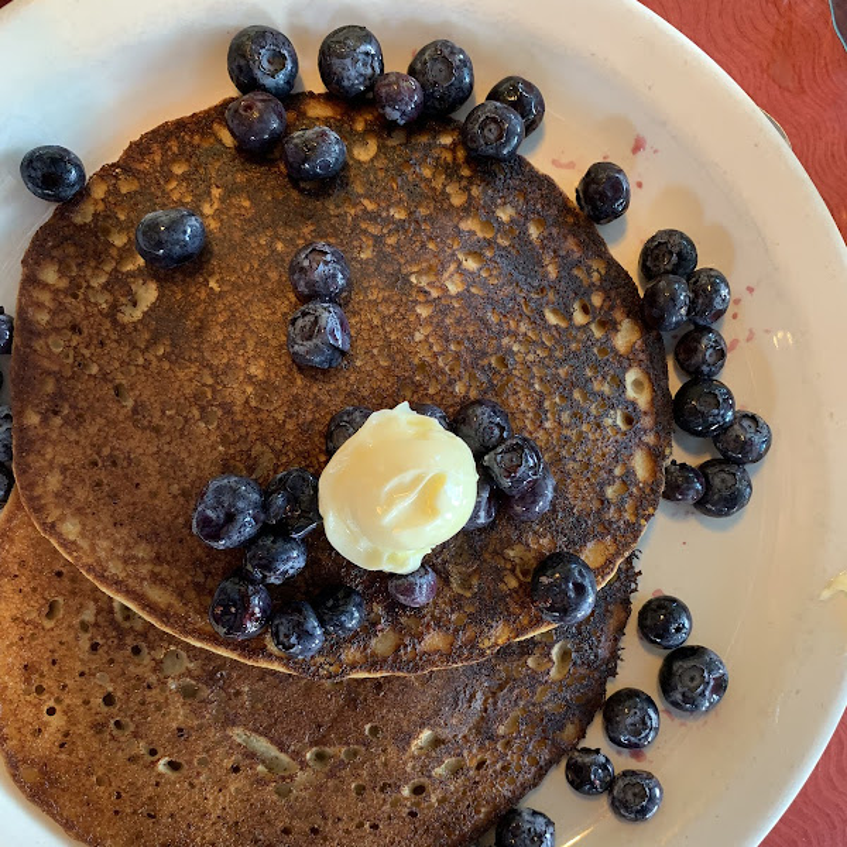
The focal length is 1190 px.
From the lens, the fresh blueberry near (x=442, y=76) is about 28.3 cm away.
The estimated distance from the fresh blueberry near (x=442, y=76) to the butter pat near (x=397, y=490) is 10.2 cm.
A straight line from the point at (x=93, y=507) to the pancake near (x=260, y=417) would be 4.3 cm long.
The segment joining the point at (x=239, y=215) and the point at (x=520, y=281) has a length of 6.9 cm.
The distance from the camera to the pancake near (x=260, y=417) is 27.3 cm.
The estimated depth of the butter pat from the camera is 25.1 cm.
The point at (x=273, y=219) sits 28.1 cm from the camera.
